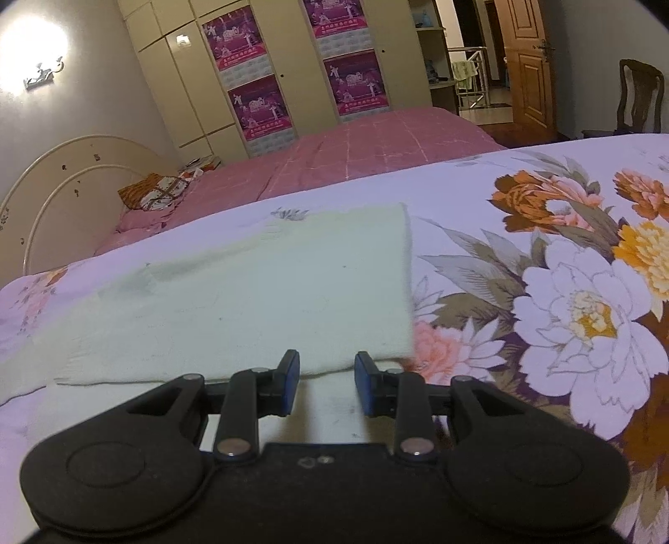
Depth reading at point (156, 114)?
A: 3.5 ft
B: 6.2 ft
B
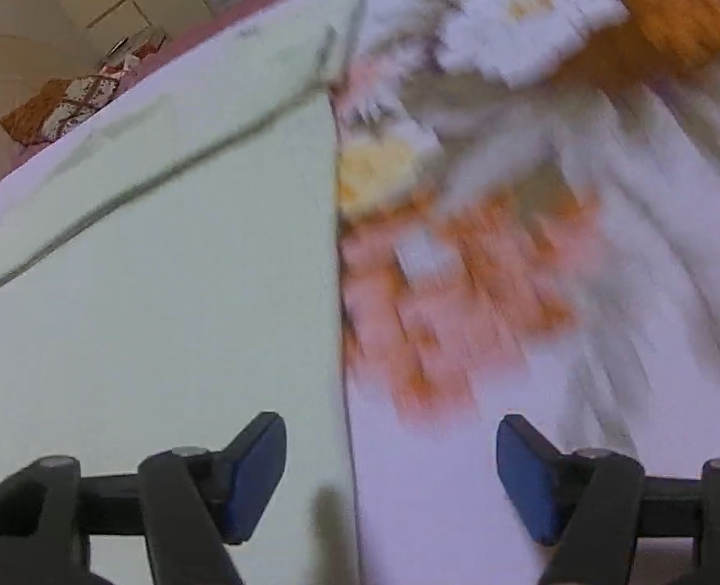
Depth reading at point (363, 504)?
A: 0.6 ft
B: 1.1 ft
A
